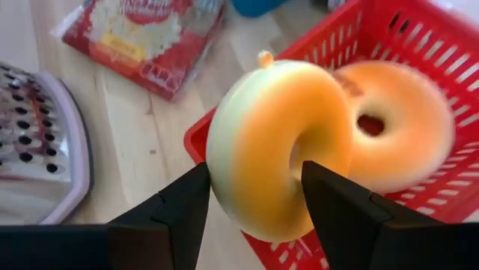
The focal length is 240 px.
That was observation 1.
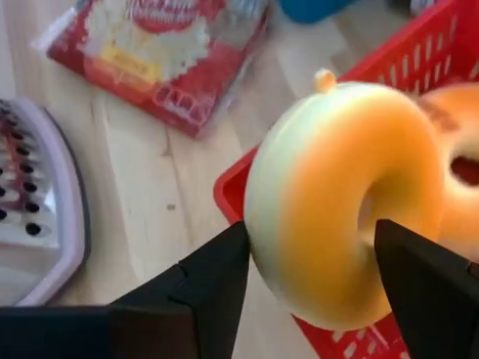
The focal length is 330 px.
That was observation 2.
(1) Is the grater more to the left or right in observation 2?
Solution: Left.
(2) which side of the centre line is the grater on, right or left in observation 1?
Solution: Left.
